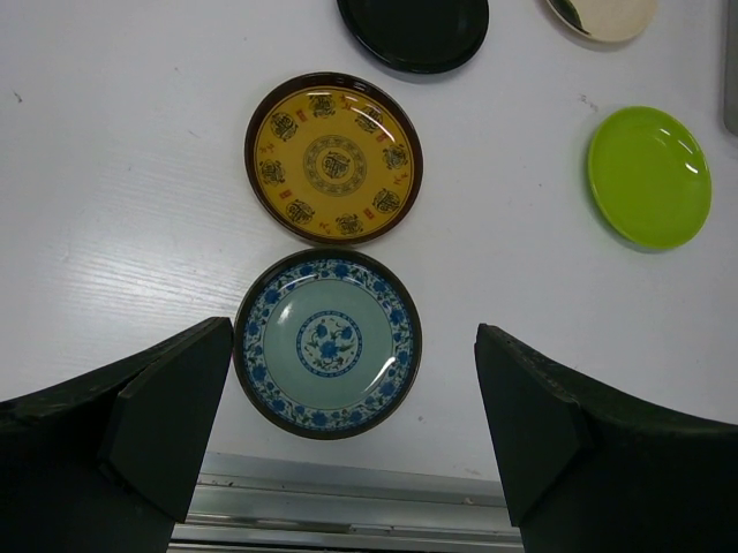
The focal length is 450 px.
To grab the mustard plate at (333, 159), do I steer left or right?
Going by the photo, left.
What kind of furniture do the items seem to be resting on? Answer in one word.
Table
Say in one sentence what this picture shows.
Several round plates in different colours and patterns are laid out on a white surface, with dark gripper fingers in the foreground.
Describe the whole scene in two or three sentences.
A white surface holds a patterned yellow plate with a brown rim, a blue floral plate with a dark rim and a plain lime green plate. A black plate and a cream-coloured dish are cut off by the top edge of the view. Two dark gripper fingers reach in from the lower corners, near a metallic-looking strip along the bottom.
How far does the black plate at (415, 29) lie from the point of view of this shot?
Around 0.422 metres.
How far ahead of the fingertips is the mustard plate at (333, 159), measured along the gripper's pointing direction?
About 0.246 metres along the axis.
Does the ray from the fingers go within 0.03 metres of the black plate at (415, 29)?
No
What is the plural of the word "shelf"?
The plural of "shelf" is "shelves".
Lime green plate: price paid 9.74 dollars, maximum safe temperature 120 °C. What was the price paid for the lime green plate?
9.74 dollars
